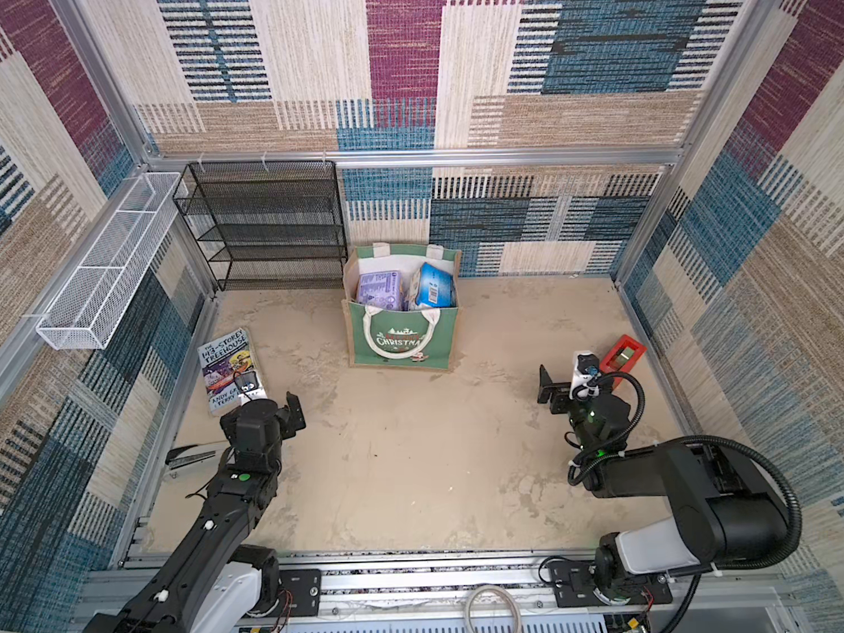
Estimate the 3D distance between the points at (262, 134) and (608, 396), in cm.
86.0
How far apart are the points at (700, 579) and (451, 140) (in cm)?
95.3
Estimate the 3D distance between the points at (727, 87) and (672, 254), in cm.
35.7
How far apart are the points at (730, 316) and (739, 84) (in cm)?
44.7
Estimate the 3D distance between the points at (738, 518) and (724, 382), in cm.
54.4
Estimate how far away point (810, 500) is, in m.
0.70
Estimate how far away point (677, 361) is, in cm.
103.0
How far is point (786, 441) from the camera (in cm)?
74.0
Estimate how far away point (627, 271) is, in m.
1.23
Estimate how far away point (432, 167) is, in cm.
100.8
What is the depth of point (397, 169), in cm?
100.8
